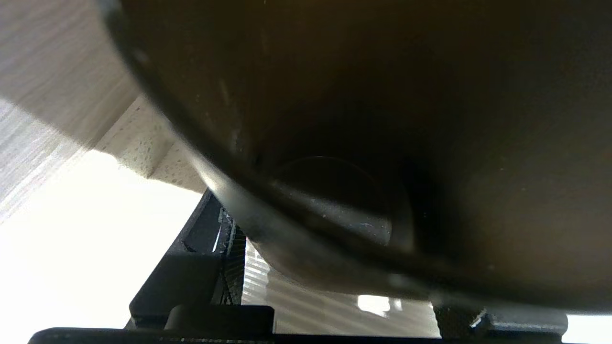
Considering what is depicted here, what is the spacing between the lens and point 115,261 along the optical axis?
0.675 ft

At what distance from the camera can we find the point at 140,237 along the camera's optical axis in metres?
0.216

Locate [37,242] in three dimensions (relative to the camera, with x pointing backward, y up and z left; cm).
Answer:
(-18.5, -3.9, 16.1)

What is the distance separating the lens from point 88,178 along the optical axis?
0.693 feet

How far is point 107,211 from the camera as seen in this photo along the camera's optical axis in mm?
219

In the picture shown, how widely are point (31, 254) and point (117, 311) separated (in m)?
0.059

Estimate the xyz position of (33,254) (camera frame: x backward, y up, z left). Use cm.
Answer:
(-18.2, -4.6, 16.1)

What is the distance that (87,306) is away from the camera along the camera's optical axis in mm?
192

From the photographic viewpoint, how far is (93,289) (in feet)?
0.644

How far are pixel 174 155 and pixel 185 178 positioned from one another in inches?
1.00

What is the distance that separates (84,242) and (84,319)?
4.8 cm

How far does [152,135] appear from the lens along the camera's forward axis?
23.8 centimetres

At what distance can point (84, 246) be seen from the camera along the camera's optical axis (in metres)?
0.203

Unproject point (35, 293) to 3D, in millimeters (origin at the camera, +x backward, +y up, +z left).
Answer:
(-179, -68, 157)

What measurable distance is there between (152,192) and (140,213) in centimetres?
1.8

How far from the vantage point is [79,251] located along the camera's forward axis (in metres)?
0.200
